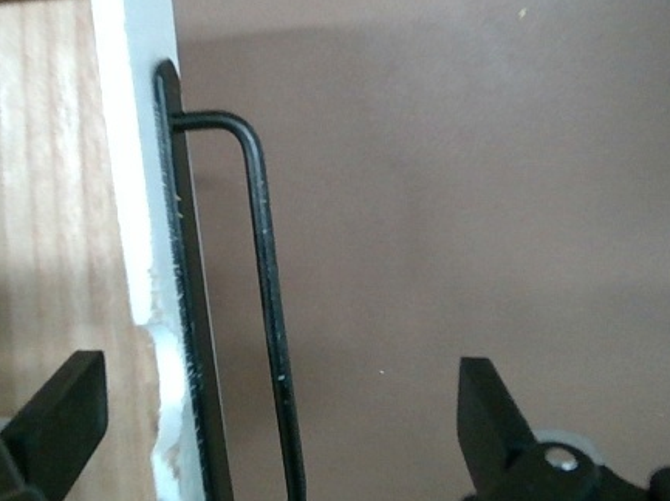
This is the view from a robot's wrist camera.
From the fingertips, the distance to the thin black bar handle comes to 3.1 cm.
